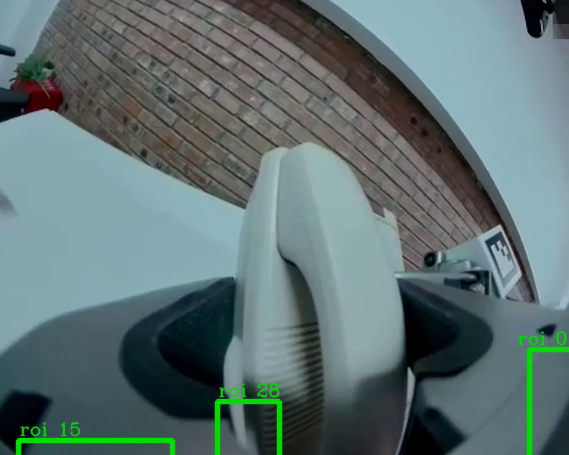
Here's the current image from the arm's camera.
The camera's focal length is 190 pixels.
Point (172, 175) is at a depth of 669 millimeters.
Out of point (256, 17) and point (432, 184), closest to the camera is point (256, 17).
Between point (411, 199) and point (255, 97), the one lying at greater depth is point (411, 199).
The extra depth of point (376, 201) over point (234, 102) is 132 millimeters.
